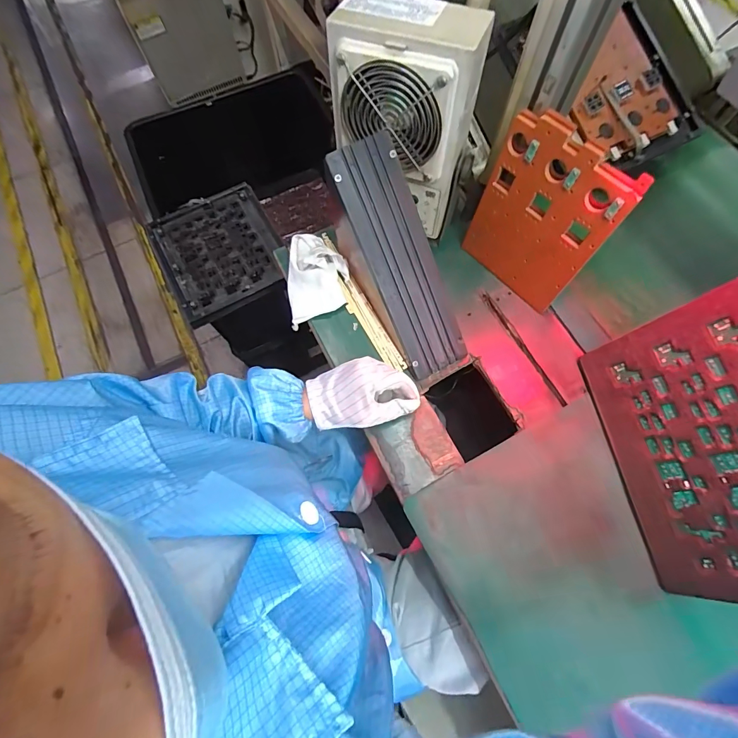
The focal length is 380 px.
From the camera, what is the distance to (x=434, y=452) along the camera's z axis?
0.466 m

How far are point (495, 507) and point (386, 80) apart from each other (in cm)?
47.2

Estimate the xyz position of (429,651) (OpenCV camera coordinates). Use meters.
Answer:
(0.076, 0.357, 0.478)

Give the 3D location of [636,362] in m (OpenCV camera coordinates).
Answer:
(0.296, -0.007, 0.418)

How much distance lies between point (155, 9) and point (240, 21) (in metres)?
0.285

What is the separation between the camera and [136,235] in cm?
162.0

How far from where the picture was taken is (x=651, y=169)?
0.592m

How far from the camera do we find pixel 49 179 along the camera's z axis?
175.2cm

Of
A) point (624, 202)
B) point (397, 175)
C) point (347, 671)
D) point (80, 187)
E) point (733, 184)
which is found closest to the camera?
point (347, 671)

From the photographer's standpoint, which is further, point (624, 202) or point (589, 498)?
point (589, 498)

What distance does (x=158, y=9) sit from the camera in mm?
1276

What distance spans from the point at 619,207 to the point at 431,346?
0.237 meters

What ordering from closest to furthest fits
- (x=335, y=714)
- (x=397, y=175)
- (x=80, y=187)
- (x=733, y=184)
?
(x=335, y=714) → (x=397, y=175) → (x=733, y=184) → (x=80, y=187)

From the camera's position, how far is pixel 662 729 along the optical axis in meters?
0.238

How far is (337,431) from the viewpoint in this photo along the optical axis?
2.148ft

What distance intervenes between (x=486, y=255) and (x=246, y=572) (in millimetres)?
483

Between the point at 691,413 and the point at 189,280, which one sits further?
the point at 189,280

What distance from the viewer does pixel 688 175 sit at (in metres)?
0.608

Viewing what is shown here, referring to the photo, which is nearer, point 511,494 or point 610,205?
point 610,205

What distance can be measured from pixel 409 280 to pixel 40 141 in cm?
244.4

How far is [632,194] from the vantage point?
358 millimetres

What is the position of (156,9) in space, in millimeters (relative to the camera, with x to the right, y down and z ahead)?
(-715, -1210, 1270)
